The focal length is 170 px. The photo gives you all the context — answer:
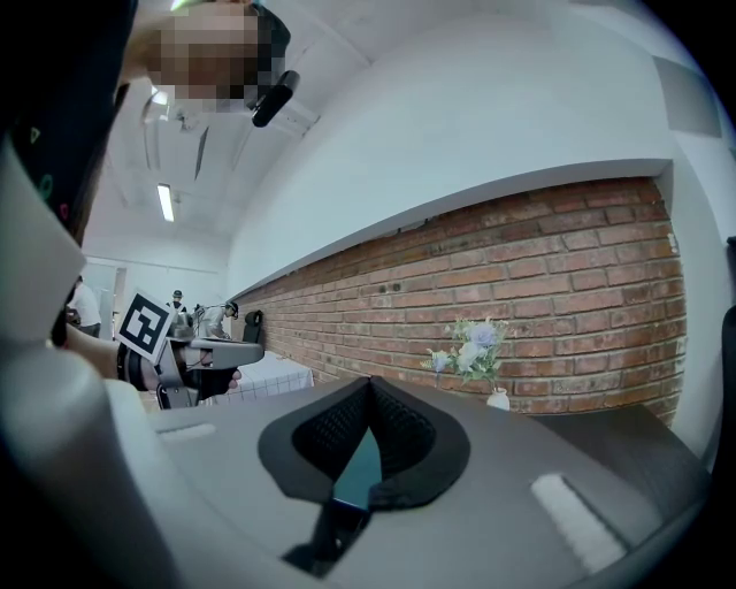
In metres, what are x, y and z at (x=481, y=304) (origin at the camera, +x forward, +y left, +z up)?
(0.483, -0.347, -0.035)

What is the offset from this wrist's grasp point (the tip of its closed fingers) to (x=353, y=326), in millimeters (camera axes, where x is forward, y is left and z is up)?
(718, 70, -107)

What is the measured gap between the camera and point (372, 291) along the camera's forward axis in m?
0.767

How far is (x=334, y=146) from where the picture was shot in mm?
840

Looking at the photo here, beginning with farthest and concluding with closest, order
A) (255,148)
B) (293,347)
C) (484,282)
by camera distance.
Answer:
(255,148), (293,347), (484,282)

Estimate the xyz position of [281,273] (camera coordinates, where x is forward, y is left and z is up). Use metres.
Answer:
(1.251, 0.684, 0.155)

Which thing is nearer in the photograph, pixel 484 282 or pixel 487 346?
pixel 487 346

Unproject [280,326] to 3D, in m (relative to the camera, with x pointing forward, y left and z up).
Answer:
(1.400, 0.780, -0.288)

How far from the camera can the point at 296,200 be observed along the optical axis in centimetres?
108.2

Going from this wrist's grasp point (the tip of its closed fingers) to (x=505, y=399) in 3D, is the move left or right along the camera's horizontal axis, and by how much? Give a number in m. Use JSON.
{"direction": "right", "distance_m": 0.341}

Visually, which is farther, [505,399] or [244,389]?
[244,389]

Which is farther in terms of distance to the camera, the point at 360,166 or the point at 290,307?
the point at 290,307

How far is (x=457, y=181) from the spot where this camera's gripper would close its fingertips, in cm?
54.6

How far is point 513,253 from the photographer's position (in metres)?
0.425

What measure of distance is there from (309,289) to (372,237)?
0.598 metres

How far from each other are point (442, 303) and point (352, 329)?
44.7cm

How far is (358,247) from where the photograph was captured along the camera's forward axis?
84.2cm

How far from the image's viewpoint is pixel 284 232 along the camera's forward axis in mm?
1151

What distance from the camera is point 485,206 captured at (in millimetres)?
477

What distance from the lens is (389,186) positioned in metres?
0.566

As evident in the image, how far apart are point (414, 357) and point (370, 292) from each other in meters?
0.331

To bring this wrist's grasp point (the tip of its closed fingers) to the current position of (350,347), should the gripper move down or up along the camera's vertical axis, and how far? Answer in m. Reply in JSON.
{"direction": "down", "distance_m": 0.218}

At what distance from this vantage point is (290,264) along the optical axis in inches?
40.92

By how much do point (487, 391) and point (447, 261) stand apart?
44.5 centimetres

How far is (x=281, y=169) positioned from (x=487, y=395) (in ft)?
7.710

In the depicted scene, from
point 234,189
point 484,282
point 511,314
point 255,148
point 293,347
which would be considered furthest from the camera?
point 234,189

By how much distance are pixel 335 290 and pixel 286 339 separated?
713 mm
